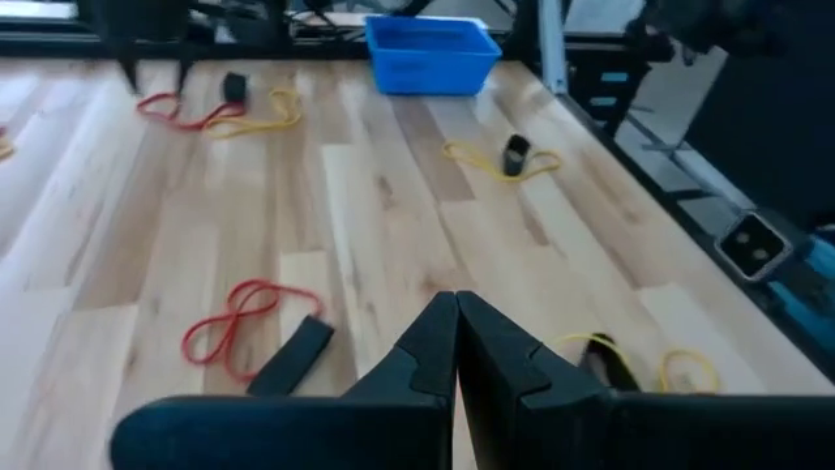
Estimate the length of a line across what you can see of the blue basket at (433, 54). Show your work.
True span ≈ 14.7 cm
Edges: (371, 54), (497, 58)
Apparent span = √((497 − 371)² + (58 − 54)²) = 126 px
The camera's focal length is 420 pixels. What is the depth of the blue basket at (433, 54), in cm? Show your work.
Depth = focal length × true span ÷ apparent span = 420 × 14.7 ÷ 126 = 49.0 cm
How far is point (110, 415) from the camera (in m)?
0.224
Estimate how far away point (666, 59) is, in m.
0.686
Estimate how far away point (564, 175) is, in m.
0.432
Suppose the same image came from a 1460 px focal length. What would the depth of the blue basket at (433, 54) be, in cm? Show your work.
Depth = focal length × true span ÷ apparent span = 1460 × 14.7 ÷ 126 = 170.3 cm
